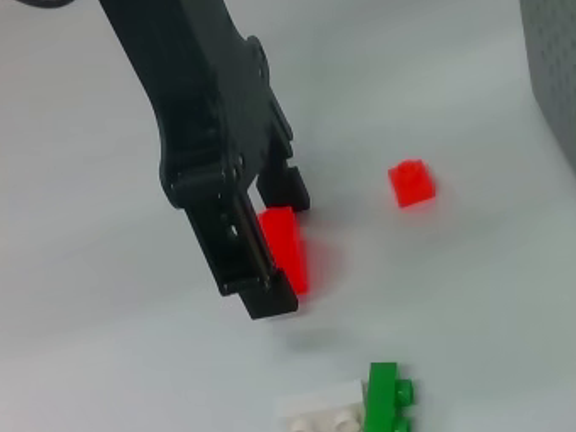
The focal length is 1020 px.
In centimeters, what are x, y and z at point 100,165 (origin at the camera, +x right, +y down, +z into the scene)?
(-8.9, -2.4, 50.2)

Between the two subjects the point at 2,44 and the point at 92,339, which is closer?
the point at 92,339

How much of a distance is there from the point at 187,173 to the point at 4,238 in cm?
19.6

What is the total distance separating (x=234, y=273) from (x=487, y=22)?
216 millimetres

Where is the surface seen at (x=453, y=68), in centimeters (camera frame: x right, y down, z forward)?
(7.7, -6.9, 47.7)

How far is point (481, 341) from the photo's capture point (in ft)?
1.188

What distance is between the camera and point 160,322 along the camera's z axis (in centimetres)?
41.7

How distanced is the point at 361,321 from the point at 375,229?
4.8 centimetres

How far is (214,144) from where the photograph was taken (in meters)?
0.316

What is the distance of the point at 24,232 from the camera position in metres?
0.482

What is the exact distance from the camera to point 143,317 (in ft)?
1.382

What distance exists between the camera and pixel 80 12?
2.003 ft

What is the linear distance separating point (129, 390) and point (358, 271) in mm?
99

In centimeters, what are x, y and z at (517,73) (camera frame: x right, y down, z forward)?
(10.4, -6.4, 46.1)

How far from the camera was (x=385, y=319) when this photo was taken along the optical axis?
38.3 centimetres

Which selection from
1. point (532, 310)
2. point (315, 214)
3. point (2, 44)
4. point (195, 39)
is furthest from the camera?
point (2, 44)

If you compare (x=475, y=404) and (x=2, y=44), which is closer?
(x=475, y=404)

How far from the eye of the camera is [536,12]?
37.8cm

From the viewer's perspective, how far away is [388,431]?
0.328 m

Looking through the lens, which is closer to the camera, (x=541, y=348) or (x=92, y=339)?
(x=541, y=348)

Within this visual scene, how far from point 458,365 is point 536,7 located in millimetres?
134

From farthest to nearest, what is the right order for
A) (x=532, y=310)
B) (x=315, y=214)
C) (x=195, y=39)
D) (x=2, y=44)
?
(x=2, y=44) → (x=315, y=214) → (x=532, y=310) → (x=195, y=39)

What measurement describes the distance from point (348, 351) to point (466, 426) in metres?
0.057
